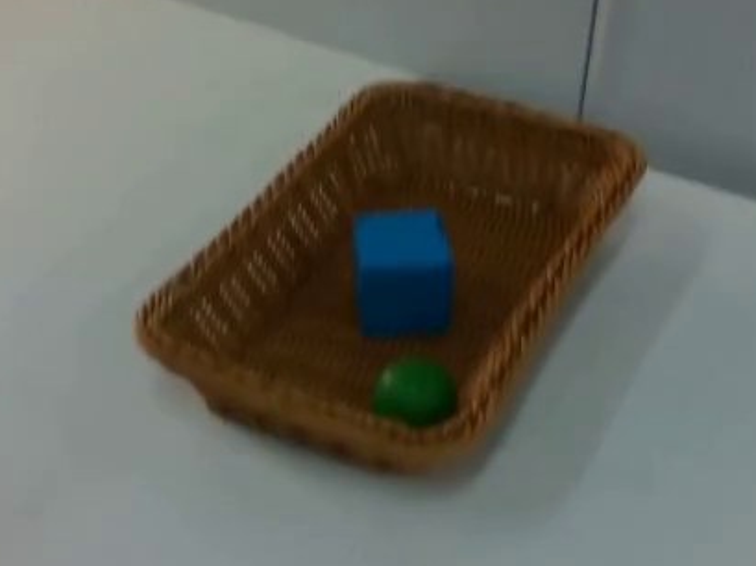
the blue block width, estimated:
0.051 m
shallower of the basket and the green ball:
the green ball
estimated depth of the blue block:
0.610 m
